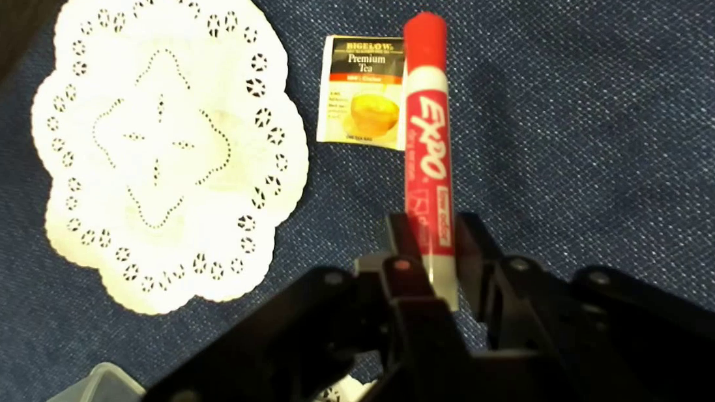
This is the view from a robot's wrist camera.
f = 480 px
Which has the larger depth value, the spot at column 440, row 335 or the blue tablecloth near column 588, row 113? The blue tablecloth near column 588, row 113.
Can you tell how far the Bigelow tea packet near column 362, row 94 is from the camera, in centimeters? 27.8 cm.
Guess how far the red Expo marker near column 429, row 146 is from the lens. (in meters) 0.178 m.
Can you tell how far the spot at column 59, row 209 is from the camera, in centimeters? 36.9 cm.
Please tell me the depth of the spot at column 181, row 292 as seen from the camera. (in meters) 0.337 m.
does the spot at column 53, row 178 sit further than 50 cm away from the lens No.
